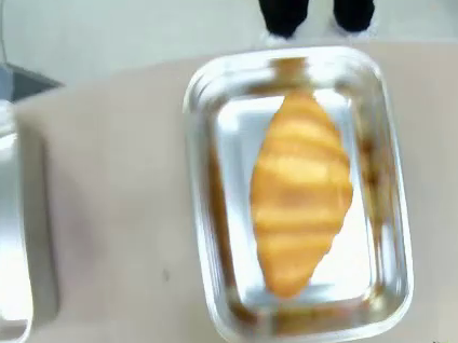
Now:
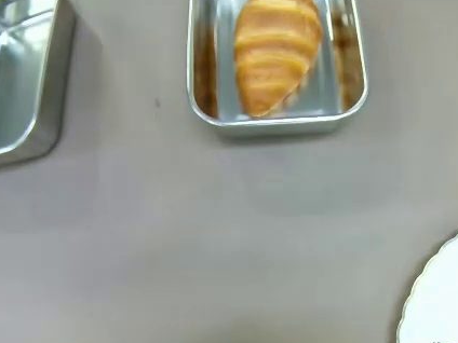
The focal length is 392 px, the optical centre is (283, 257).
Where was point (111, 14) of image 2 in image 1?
[89, 143]
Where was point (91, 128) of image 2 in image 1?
[92, 299]
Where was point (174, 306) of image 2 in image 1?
out of view
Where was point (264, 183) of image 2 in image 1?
out of view
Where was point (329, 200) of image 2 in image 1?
out of view
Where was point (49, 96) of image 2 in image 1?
[37, 276]
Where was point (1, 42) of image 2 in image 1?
out of view
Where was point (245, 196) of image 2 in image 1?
out of view
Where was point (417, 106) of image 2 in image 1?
[453, 261]
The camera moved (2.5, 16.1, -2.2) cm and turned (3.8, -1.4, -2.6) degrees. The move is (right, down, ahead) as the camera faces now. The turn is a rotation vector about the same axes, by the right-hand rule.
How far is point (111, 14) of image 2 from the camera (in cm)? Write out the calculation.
Same point in image 1: (89, 143)
Lens distortion: too large to triangulate
Depth by eye ~ 30.9 cm
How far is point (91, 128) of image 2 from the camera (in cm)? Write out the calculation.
Same point in image 1: (92, 299)
Lens distortion: too large to triangulate
Depth by eye ~ 31.0 cm
